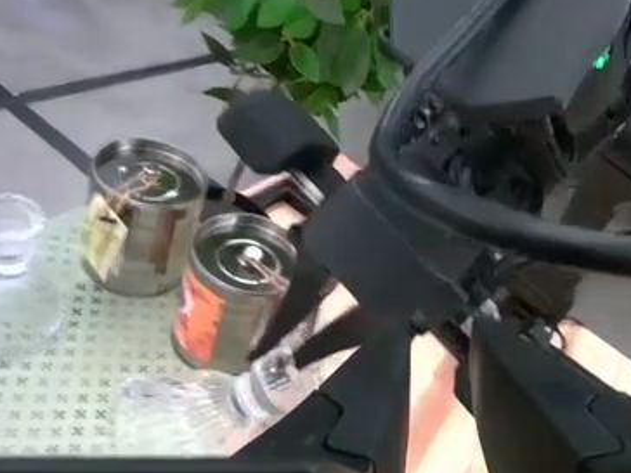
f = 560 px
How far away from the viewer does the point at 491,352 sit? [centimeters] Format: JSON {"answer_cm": 9}
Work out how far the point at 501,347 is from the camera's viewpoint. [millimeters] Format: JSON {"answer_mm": 88}
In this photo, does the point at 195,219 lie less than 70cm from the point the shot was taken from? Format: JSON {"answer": true}
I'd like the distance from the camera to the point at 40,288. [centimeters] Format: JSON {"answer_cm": 37}
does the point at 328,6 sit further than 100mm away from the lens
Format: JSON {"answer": true}
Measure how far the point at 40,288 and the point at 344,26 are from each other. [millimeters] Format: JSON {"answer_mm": 250}
